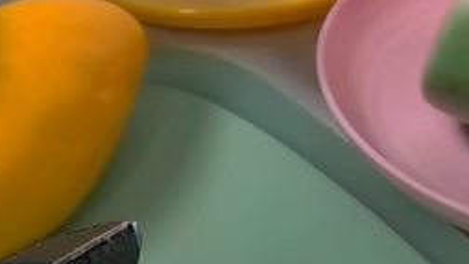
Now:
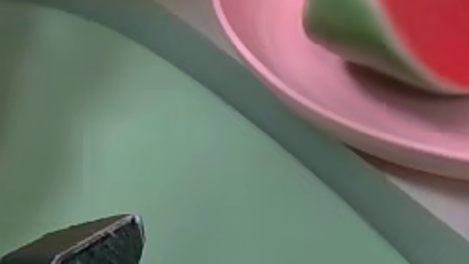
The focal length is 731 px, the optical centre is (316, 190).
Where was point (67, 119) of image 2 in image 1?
[179, 194]
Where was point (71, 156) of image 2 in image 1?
[183, 230]
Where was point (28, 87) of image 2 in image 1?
[143, 163]
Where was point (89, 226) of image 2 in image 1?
on the gripper
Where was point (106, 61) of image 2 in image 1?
[215, 138]
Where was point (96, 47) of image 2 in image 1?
[207, 123]
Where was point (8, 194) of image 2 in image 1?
hidden
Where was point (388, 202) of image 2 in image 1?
out of view
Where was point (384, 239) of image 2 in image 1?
out of view
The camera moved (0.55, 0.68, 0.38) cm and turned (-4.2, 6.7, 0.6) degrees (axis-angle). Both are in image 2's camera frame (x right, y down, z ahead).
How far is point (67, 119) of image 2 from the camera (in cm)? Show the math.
Match in image 1: (179, 194)
Lens distortion: small
Without the rotation = (179, 194) rotated by (4.2, -6.7, -0.6) degrees = (87, 142)
Shift in y = 142 - 119 = 23 px
Pixels from centre = 142 - 190 = -48 px
Depth = (focal length · move down - pixels from centre · move ahead) / shift = (731 · 0.68 - (-48) · 0.38) / 23 = (497.08 - (-18.24)) / 23 = 515.32 / 23 = 22.4 cm
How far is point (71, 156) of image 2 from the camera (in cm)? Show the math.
Match in image 1: (183, 230)
Lens distortion: small
Without the rotation = (183, 230) rotated by (4.2, -6.7, -0.6) degrees = (93, 179)
Shift in y = 179 - 156 = 23 px
Pixels from centre = 179 - 190 = -11 px
Depth = (focal length · move down - pixels from centre · move ahead) / shift = (731 · 0.68 - (-11) · 0.38) / 23 = (497.08 - (-4.18)) / 23 = 501.26 / 23 = 21.8 cm
